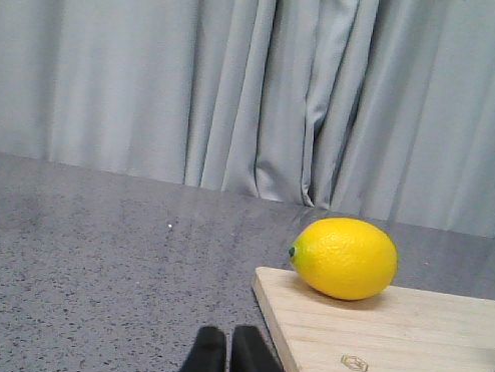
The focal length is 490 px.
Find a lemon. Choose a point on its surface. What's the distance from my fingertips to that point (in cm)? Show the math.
Where the fingertips would meet: at (228, 360), depth ≈ 11.6 cm
Lemon: at (344, 256), depth ≈ 36.8 cm
Ahead = object depth − fingertip depth = 36.8 − 11.6 = 25.2 cm
Right of the fingertips ≈ 8.5 cm
Down from the fingertips ≈ -0.6 cm
Total distance = √(ahead² + right² + down²) = √(25.2² + 8.5² + (-0.6)²) = 26.6 cm
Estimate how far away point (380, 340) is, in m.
0.35
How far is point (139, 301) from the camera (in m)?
0.37
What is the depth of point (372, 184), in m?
0.80
